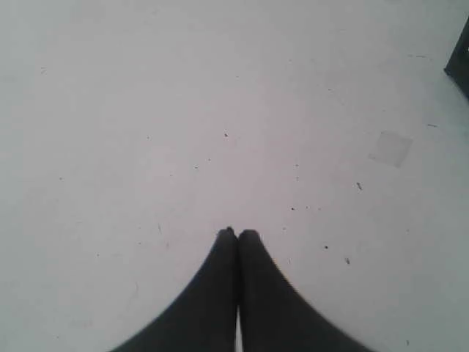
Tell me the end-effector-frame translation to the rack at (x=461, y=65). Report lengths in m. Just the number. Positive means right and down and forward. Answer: 0.248, -0.028, 0.309
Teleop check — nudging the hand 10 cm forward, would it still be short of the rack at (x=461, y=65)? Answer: yes
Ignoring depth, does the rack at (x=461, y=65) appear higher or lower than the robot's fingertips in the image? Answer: higher
